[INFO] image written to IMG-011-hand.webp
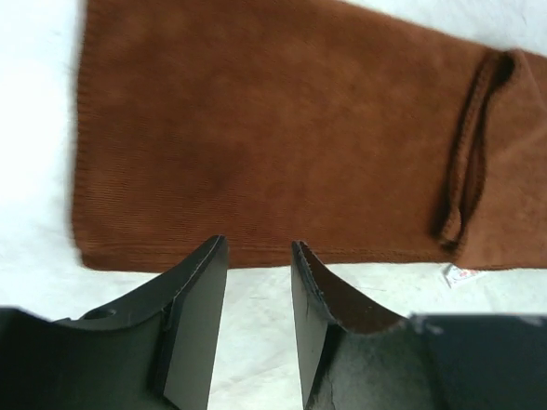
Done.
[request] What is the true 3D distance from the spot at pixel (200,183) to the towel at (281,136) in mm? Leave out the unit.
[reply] 52
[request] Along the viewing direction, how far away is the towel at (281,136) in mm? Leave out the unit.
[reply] 204
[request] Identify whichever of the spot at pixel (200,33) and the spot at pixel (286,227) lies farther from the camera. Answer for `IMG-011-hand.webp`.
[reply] spot at pixel (286,227)
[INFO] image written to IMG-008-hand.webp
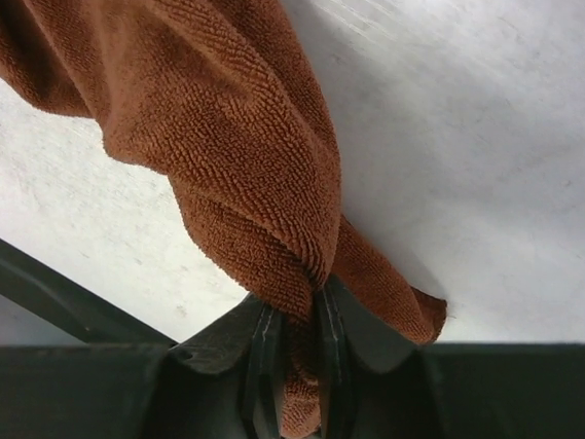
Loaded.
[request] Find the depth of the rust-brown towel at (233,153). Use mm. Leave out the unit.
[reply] 112
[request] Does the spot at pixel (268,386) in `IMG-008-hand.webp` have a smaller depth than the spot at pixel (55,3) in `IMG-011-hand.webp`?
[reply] yes
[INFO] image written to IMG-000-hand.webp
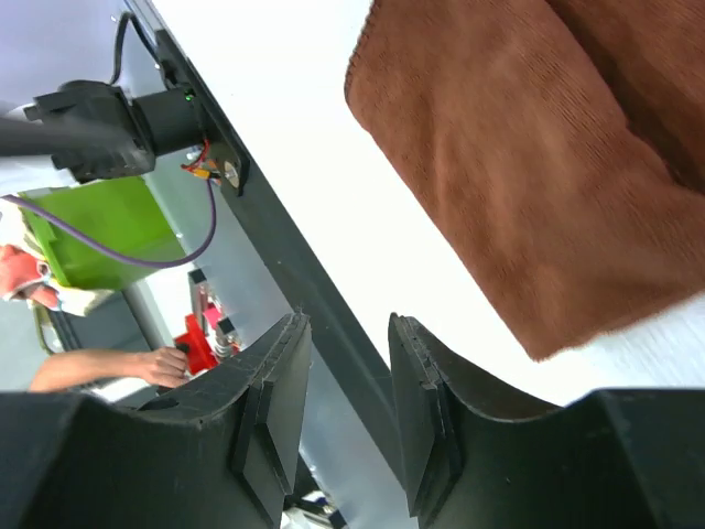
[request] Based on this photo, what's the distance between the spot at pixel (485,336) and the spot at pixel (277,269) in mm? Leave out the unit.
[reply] 303
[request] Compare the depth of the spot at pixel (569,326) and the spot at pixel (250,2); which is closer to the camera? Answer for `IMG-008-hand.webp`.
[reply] spot at pixel (250,2)
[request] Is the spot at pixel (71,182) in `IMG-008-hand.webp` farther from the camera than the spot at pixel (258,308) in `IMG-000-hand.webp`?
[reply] no
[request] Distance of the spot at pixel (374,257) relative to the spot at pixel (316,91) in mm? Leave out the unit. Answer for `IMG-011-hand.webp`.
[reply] 119
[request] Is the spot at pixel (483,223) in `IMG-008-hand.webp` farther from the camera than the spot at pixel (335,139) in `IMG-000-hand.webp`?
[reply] no
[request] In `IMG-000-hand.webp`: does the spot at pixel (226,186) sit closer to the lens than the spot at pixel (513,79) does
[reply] no
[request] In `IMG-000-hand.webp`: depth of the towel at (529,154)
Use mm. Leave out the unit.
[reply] 151
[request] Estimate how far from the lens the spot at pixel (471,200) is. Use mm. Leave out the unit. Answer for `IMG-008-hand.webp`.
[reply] 161
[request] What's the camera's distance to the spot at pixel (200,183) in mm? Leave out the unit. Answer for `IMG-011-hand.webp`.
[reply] 198
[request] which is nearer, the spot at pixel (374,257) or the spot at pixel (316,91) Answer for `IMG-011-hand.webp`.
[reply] spot at pixel (316,91)
